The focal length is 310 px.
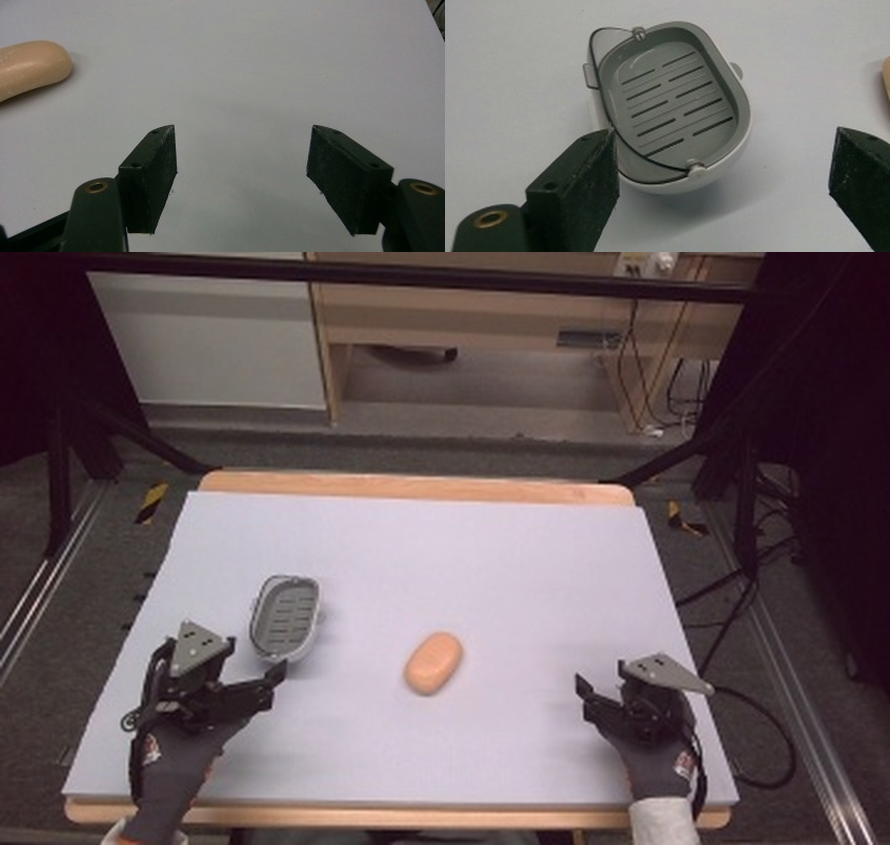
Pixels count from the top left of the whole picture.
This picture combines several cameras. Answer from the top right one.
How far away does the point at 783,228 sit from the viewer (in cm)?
17.8

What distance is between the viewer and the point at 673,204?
19.2cm

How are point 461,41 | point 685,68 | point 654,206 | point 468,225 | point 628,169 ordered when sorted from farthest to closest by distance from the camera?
point 461,41 > point 685,68 > point 654,206 > point 628,169 > point 468,225

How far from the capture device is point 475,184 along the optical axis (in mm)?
208

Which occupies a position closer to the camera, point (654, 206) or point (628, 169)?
point (628, 169)

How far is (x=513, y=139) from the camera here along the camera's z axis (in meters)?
0.230

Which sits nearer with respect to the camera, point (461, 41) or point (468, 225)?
point (468, 225)

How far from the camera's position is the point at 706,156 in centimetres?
16.8

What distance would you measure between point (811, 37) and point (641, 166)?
23.2 centimetres

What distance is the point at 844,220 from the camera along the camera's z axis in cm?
17.9

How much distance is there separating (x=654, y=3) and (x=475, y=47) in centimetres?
18.0

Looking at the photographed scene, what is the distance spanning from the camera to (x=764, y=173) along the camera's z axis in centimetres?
20.2

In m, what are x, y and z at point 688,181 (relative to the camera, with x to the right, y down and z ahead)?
(0.010, 0.027, 0.152)

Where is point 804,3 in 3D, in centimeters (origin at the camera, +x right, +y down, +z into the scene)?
(15.6, -13.9, 33.5)

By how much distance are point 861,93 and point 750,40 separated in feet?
0.364

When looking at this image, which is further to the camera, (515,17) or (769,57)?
(515,17)

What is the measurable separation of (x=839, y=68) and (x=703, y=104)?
0.519ft

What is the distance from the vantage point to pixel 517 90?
0.857ft

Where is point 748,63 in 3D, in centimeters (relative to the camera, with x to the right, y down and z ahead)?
(7.4, -5.6, 27.3)

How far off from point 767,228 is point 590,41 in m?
0.157

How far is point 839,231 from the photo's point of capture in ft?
0.573

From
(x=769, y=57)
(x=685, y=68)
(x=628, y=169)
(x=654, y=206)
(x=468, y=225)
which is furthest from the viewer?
(x=769, y=57)

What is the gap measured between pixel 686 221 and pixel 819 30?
0.799 ft
